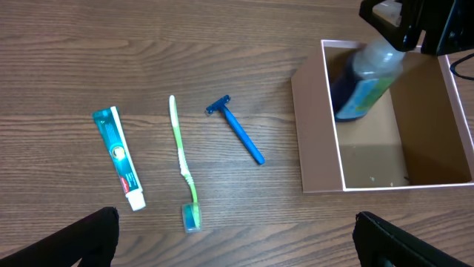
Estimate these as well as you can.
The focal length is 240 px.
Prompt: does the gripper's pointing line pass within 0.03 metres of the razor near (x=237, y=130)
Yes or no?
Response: No.

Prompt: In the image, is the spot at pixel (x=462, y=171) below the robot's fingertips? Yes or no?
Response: No.

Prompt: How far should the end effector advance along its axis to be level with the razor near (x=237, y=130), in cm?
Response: 24.1 centimetres.

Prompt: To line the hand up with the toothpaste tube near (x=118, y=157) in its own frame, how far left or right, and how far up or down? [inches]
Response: Left 6.0 inches, then down 3.5 inches.

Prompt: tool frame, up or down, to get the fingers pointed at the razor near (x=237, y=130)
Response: Down.

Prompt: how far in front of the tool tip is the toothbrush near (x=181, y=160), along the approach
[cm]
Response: 20.8 centimetres.

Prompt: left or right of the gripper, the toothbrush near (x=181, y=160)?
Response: Left.

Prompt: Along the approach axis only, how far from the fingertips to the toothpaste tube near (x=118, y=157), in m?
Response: 0.190 metres.

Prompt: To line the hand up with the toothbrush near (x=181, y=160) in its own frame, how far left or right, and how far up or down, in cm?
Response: Left 7.6 centimetres, then down 10.4 centimetres.

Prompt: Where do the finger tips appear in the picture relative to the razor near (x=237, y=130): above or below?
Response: Below.

